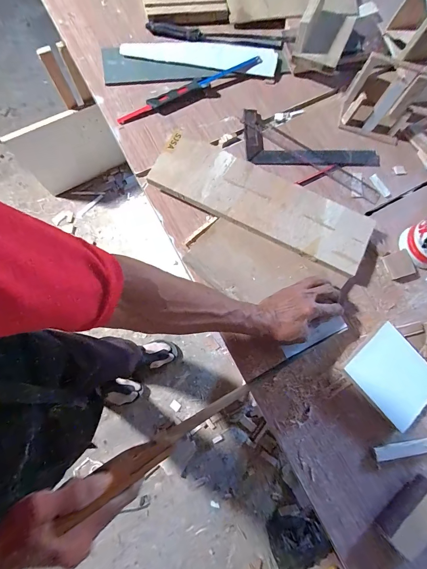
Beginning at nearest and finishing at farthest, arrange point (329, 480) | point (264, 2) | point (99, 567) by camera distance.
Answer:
point (329, 480) → point (264, 2) → point (99, 567)

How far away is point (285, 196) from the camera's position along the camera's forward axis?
496 mm

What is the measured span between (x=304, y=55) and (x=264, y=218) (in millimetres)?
347

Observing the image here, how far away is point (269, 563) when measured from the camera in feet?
3.434

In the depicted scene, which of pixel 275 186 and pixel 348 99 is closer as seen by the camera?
pixel 275 186

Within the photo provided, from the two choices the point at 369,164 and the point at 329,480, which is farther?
the point at 369,164

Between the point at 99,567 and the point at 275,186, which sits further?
the point at 99,567

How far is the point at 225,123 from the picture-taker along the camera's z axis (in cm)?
56.1

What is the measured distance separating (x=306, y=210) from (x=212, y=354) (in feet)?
2.750

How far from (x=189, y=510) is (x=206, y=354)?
56.6cm

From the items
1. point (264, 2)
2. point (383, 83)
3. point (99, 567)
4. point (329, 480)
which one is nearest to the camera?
point (329, 480)

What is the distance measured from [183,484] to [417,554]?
0.875 metres

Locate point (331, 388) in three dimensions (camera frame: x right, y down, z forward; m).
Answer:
(0.189, 0.166, 0.463)

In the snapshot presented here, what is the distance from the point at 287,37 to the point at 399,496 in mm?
843

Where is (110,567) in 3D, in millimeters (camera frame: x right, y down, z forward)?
(-364, 1005, 1025)

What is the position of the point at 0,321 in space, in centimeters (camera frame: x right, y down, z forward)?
(-13.2, 2.3, 18.0)

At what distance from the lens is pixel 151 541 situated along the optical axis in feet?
3.451

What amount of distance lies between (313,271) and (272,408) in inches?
9.05

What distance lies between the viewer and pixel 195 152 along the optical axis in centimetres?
50.9

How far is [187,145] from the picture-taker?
0.509m

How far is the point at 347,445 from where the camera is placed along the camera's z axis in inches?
17.66

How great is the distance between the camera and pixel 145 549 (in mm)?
1047

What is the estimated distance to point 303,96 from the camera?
0.586 metres
